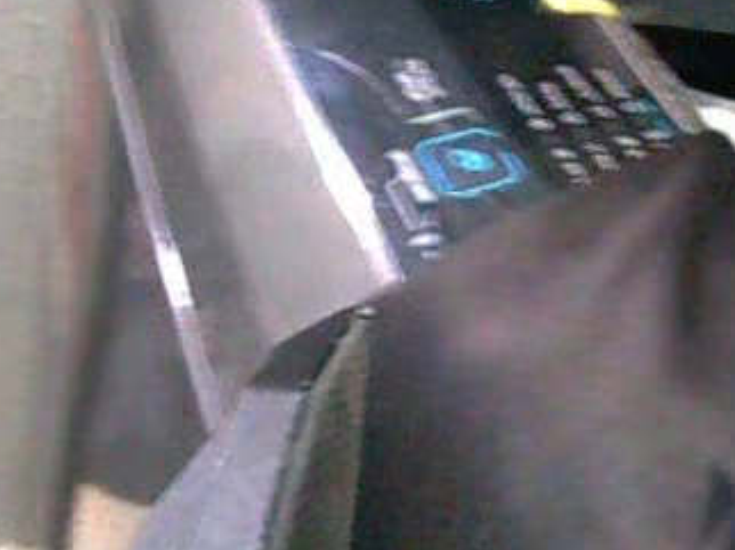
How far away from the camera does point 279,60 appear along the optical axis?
0.630ft

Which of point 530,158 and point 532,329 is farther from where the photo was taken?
point 530,158

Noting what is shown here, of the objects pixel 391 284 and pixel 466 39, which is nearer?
pixel 391 284

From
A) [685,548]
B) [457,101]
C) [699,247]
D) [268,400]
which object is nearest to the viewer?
[268,400]

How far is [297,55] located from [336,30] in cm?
1.2

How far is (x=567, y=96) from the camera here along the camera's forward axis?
0.628ft

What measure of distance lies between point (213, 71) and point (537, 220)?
3.31 inches

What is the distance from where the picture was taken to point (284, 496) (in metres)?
0.079

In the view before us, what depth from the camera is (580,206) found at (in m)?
0.157

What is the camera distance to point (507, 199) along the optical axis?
0.170 metres

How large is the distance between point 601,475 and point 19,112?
1.414 ft

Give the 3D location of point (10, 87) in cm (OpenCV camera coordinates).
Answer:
(-17.4, -9.3, 47.7)

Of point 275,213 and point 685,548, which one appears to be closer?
point 685,548

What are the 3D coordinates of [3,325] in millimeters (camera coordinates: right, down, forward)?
(-217, 29, 595)

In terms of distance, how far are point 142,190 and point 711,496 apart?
14.0 cm

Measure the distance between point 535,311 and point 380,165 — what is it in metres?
0.047

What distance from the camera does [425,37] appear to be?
19.8 cm

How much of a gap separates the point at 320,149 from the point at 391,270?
0.033 m

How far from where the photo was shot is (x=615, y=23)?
0.213m

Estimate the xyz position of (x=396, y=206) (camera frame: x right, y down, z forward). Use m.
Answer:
(0.005, -0.013, 0.166)

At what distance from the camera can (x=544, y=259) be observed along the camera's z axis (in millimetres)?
149

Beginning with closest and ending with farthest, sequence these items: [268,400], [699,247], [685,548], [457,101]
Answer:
1. [268,400]
2. [685,548]
3. [699,247]
4. [457,101]

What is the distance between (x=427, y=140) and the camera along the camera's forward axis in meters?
0.177
